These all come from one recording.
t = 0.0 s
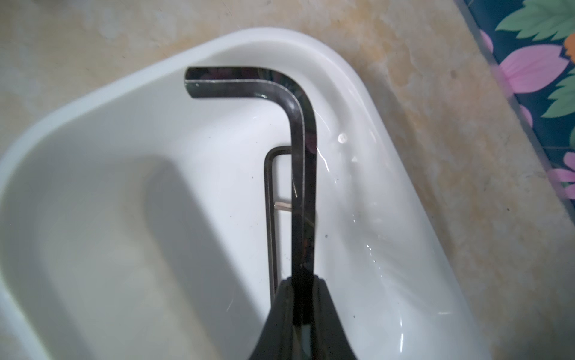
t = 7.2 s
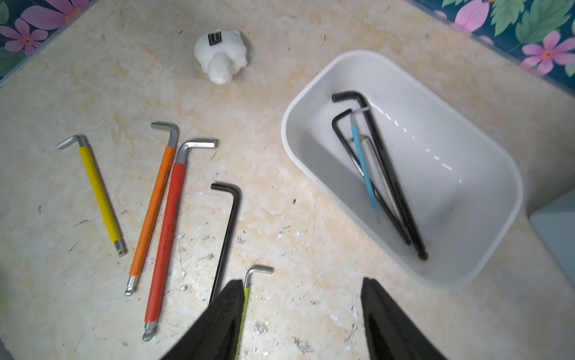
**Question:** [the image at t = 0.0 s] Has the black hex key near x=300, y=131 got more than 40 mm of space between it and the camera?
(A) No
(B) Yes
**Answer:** B

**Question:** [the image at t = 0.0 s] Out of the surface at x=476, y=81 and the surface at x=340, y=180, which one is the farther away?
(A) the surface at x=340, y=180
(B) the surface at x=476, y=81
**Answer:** B

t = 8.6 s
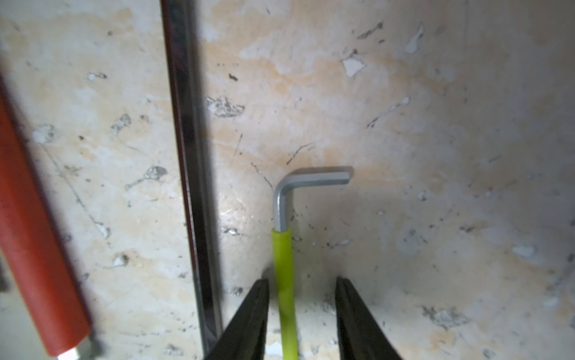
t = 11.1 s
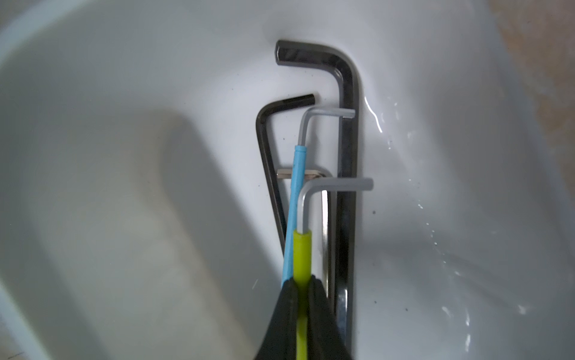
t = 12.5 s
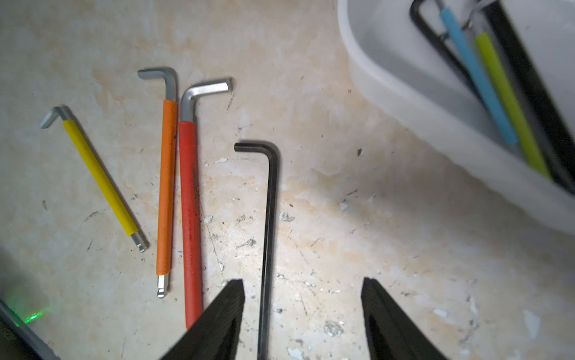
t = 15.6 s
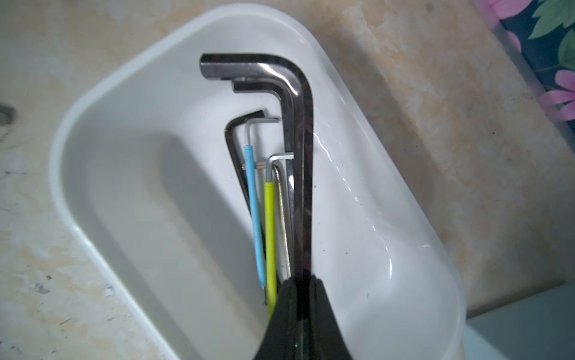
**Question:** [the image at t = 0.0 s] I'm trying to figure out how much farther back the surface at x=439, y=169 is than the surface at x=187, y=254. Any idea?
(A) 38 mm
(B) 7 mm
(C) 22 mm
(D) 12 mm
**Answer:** A

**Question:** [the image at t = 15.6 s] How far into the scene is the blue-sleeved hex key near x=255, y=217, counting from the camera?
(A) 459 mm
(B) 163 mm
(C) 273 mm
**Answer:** B

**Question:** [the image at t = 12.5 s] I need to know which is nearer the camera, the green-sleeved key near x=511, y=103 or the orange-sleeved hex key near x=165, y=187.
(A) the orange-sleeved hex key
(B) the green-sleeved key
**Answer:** B

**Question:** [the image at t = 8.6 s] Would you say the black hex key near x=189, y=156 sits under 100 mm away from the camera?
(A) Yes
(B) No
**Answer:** A

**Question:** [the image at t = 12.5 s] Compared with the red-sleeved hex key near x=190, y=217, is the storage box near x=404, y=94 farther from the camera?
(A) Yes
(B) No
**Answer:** B

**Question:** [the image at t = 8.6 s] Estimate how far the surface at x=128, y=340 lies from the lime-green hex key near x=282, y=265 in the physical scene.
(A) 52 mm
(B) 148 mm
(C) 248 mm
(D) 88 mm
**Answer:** D

